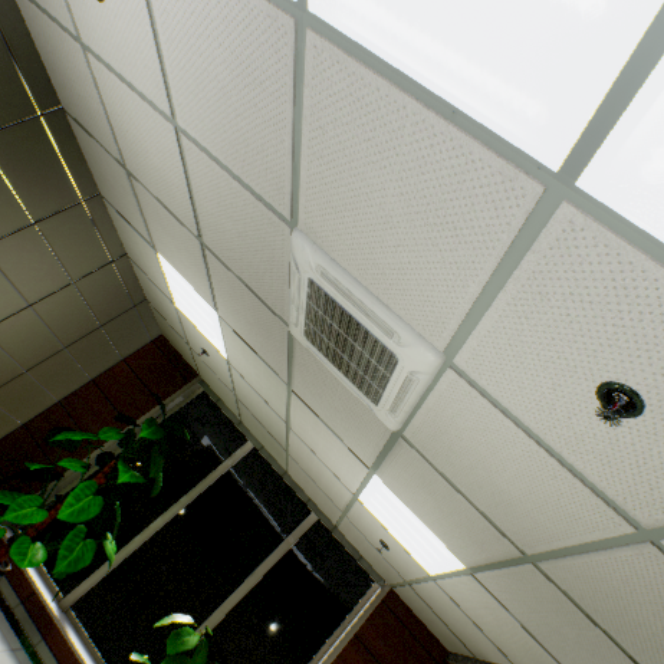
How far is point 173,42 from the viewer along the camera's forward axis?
2.14 meters

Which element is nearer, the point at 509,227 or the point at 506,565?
the point at 509,227

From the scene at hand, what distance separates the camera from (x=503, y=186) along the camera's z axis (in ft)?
4.22

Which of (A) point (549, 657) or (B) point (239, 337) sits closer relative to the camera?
(A) point (549, 657)

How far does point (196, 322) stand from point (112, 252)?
1465 mm

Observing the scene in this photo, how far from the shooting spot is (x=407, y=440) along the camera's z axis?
9.47 ft

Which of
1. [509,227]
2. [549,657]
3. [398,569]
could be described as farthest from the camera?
[398,569]

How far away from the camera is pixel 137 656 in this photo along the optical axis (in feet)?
16.0

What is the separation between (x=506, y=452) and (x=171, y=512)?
5.51 meters

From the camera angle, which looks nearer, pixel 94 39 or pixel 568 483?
pixel 568 483

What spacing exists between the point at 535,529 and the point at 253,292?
2.30m

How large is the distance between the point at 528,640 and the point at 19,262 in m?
5.72

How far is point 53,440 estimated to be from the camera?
19.0ft

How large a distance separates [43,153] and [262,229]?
2.97 metres

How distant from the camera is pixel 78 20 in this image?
9.11 feet

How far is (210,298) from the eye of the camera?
422cm

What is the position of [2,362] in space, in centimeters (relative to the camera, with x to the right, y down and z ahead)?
(-387, 35, 564)

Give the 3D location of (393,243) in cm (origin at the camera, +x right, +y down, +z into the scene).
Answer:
(25, -35, 181)

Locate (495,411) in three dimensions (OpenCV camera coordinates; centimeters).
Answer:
(71, 34, 198)

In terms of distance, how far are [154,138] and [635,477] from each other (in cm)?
315

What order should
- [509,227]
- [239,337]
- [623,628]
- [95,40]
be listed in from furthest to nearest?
[239,337] > [95,40] > [623,628] > [509,227]

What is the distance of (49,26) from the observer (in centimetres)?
318

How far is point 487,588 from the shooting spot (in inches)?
132
